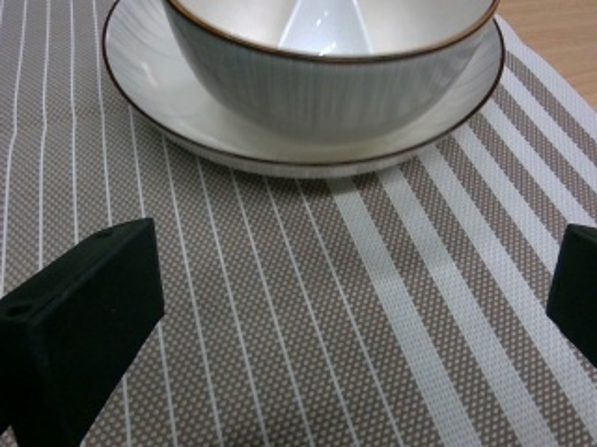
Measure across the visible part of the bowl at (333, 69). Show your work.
Real size ≈ 8.8 cm
Edges: (194, 72), (461, 72)
Size in the image = 461 - 194 = 267 px
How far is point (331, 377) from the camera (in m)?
0.130
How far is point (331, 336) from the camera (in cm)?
13.8
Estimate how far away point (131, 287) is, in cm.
7.7
